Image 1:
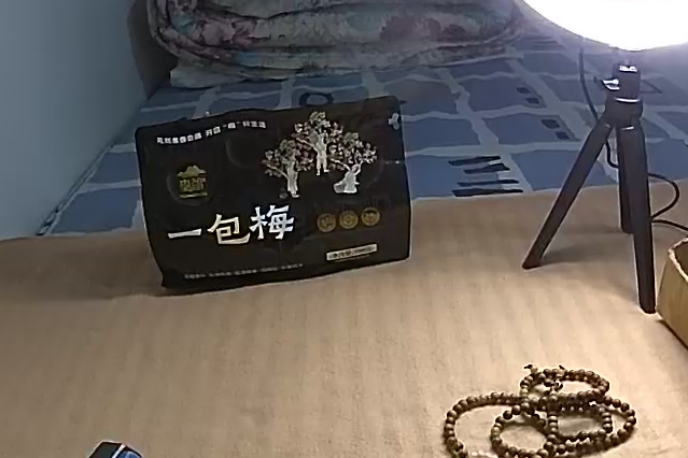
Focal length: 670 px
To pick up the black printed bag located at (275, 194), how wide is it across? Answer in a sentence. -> I'd say 6.0 inches.
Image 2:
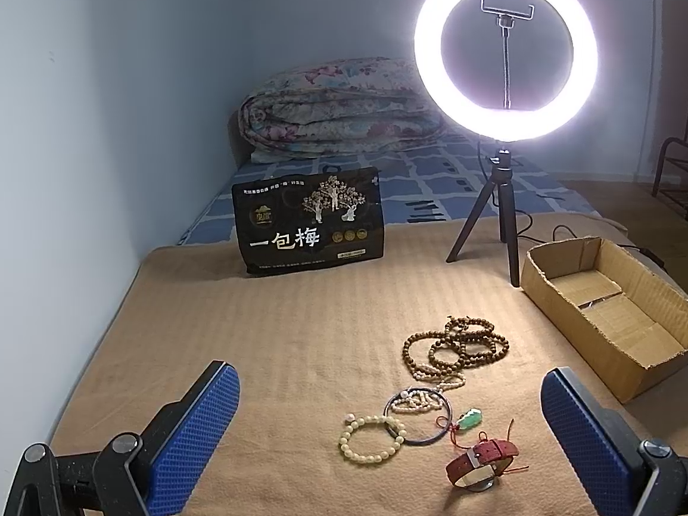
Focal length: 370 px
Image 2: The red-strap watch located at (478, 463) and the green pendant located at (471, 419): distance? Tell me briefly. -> ~3.5 inches
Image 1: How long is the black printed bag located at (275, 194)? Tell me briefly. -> Estimated 9.2 inches.
